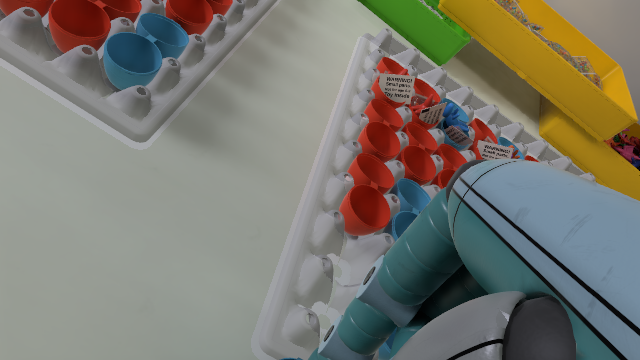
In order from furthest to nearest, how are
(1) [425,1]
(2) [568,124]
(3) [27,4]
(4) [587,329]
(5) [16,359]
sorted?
(1) [425,1] > (2) [568,124] > (3) [27,4] > (5) [16,359] > (4) [587,329]

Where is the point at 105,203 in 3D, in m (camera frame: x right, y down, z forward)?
(-0.103, 0.011, 0.245)

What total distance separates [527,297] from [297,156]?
10.10 inches

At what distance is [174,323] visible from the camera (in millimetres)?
228

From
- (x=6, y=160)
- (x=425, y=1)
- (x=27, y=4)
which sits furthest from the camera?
(x=425, y=1)

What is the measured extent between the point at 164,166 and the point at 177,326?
3.56 inches

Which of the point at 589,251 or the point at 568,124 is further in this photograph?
the point at 568,124

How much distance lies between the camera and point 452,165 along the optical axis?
0.387 m

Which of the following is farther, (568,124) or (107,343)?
(568,124)

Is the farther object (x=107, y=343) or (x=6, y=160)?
(x=6, y=160)

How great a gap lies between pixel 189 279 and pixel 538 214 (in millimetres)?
184

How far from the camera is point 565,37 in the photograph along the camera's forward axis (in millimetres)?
649

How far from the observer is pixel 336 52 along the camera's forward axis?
455 millimetres

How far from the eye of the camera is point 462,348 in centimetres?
8.6

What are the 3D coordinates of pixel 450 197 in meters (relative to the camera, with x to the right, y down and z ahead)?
(0.035, 0.005, 0.136)

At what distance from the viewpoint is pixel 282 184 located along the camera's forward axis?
31.7 cm

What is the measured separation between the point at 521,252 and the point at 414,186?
25.9 centimetres

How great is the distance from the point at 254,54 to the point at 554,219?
0.322m

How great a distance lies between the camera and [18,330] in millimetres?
194

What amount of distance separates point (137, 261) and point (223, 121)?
4.62 inches

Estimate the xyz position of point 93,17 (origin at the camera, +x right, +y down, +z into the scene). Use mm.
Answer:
(-128, -92, 288)

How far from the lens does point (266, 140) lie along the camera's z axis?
0.334 m

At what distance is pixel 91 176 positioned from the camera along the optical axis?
25.0cm
